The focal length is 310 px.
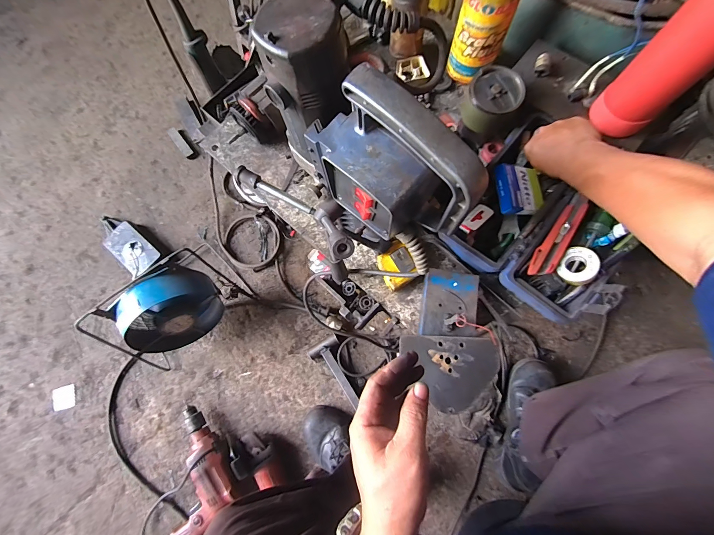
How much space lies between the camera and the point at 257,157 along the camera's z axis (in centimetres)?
62.0

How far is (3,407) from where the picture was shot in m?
0.83

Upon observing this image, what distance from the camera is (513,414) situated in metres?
0.71

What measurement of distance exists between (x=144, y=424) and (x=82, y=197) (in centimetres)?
70.9

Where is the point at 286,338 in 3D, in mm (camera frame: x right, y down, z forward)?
(-188, 189, 834)

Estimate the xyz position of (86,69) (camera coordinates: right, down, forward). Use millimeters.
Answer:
(-941, -690, 1083)

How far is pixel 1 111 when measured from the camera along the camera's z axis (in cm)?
104.7

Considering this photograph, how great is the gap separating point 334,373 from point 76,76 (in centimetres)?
133.5

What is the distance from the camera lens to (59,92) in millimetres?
1067

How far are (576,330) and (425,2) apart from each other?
78.7 cm

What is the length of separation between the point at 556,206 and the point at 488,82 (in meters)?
0.23

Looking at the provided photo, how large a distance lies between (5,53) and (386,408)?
1745 millimetres

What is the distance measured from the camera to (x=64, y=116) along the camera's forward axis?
104.3 cm

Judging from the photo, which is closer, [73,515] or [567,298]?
[567,298]

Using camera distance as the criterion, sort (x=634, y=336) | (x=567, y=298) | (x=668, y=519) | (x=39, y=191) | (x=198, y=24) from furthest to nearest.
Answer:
(x=198, y=24)
(x=39, y=191)
(x=634, y=336)
(x=567, y=298)
(x=668, y=519)

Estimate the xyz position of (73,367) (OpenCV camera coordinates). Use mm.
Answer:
(-764, 268, 840)

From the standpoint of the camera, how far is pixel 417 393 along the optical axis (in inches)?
11.44

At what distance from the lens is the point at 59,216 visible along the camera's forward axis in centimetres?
95.9

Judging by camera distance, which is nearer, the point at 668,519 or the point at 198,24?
the point at 668,519

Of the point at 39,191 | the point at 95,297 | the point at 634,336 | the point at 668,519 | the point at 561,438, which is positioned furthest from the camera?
the point at 39,191

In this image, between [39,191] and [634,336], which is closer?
[634,336]

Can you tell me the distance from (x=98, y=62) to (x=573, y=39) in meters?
1.43

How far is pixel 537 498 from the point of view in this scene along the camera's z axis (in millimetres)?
467
